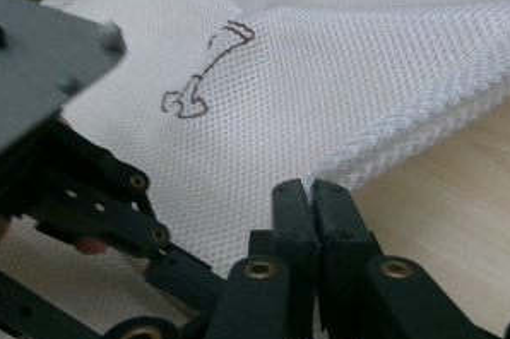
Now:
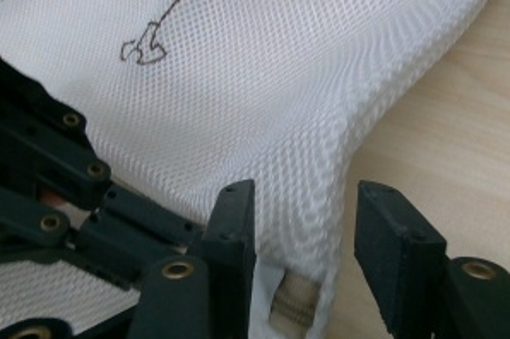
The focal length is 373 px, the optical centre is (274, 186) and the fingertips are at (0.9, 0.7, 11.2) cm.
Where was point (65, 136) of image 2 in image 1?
[129, 203]
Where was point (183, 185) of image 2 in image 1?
[216, 260]
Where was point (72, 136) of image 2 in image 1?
[134, 203]
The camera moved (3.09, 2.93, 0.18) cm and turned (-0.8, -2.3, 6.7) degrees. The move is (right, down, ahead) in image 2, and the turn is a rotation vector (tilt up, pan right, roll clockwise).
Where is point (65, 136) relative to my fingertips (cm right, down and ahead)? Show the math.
Match in image 1: (129, 203)
Lens distortion: small
With the camera's turn undone = (129, 203) rotated by (0.8, 2.3, -6.7) degrees = (149, 213)
Shift in x = 149 − 65 = 84 px
Pixels from centre = 149 − 274 = -125 px
Depth = (focal length × move right − pixels from centre × move ahead) / shift = (373 × 3.09 − (-125) × 0.18) / 84 = (1152.57 − (-22.5)) / 84 = 1175.07 / 84 = 14.0 cm
Right of the camera = (x − centre x) × depth / focal length = (65 − 274) × 14.0 / 373 = -7.8 cm
Down from the camera = (y − centre y) × depth / focal length = (136 − 186) × 14.0 / 373 = -1.9 cm
Offset = (right, down, depth) − fingertips = (-7.8, -1.9, 14.0) − (0.9, 0.7, 11.2) = (-8.7, -2.6, 2.8) cm
Is that point where the fingertips would close? no
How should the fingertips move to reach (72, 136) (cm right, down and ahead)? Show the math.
Match in image 1: (134, 203)
Lens distortion: small
With the camera's turn undone = (134, 203) rotated by (0.8, 2.3, -6.7) degrees = (153, 213)
Shift in x = 153 − 72 = 81 px
Pixels from centre = 153 − 274 = -121 px
Depth = (focal length × move right − pixels from centre × move ahead) / shift = (373 × 3.09 − (-121) × 0.18) / 81 = (1152.57 − (-21.78)) / 81 = 1174.35 / 81 = 14.5 cm
Right of the camera = (x − centre x) × depth / focal length = (72 − 274) × 14.5 / 373 = -7.9 cm
Down from the camera = (y − centre y) × depth / focal length = (136 − 186) × 14.5 / 373 = -1.9 cm
Offset = (right, down, depth) − fingertips = (-7.9, -1.9, 14.5) − (0.9, 0.7, 11.2) = (-8.8, -2.6, 3.3) cm
Is that point where the fingertips would close? no
